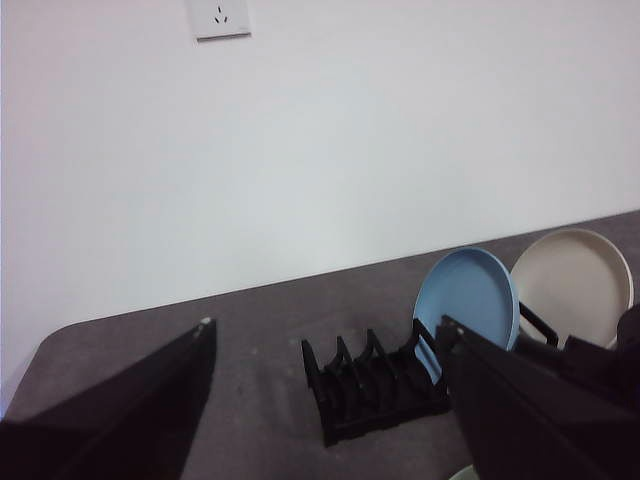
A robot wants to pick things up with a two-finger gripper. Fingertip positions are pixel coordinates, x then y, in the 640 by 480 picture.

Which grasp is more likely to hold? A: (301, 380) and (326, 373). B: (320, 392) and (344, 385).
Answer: A

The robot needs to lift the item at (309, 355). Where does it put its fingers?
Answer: [[299, 372], [322, 366]]

